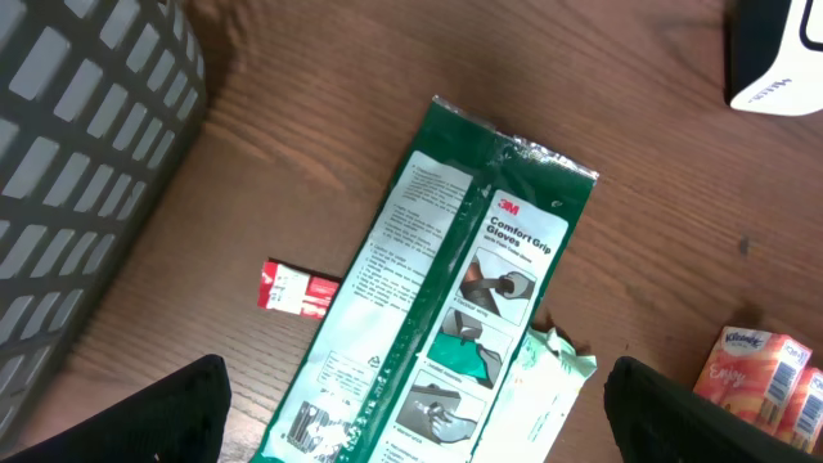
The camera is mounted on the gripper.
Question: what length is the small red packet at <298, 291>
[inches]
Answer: approx. 2.1 inches

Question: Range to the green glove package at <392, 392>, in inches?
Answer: approx. 11.2 inches

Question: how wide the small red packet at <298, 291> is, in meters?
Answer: approx. 0.031 meters

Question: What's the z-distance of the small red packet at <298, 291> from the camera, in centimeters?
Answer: approx. 30.4 centimeters

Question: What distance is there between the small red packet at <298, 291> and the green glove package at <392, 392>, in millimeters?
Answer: approx. 98 millimeters

